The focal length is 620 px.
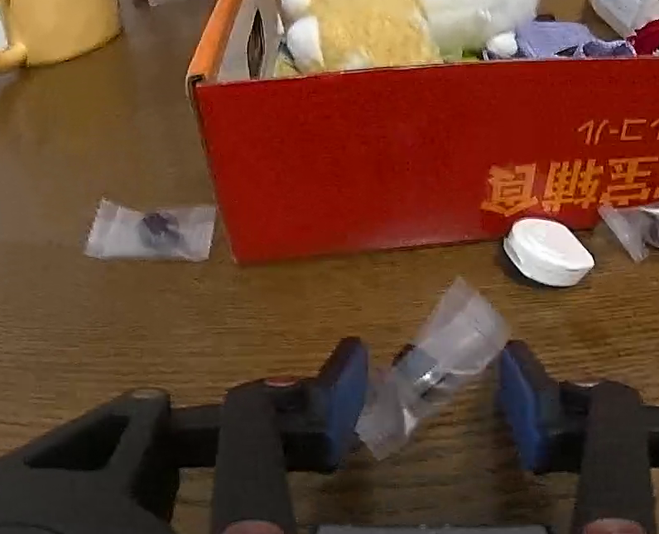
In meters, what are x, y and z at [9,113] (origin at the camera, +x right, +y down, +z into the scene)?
(-0.209, -0.091, 0.352)

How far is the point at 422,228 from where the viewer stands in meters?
0.207

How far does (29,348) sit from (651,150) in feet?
0.739

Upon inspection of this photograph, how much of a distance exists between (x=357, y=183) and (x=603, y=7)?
0.254m

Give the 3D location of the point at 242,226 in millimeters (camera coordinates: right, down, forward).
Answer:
(-29, -13, 205)

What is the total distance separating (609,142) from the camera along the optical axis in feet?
0.605

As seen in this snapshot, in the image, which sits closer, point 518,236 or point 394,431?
point 394,431

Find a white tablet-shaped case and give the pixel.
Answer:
(548, 252)

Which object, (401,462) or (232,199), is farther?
(232,199)

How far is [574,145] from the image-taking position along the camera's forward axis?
0.606 ft

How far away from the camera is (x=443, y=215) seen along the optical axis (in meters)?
0.204

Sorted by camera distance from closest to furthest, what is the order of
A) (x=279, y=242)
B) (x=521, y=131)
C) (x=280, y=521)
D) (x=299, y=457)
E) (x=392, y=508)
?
(x=280, y=521)
(x=299, y=457)
(x=392, y=508)
(x=521, y=131)
(x=279, y=242)

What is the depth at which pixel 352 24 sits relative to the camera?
220 millimetres

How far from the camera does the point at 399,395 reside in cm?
15.6

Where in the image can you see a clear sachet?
[440,362]

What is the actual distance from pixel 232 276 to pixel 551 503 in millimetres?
128

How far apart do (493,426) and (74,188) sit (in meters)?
0.215

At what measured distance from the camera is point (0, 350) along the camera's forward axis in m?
0.198

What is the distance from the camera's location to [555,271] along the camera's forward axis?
0.186m
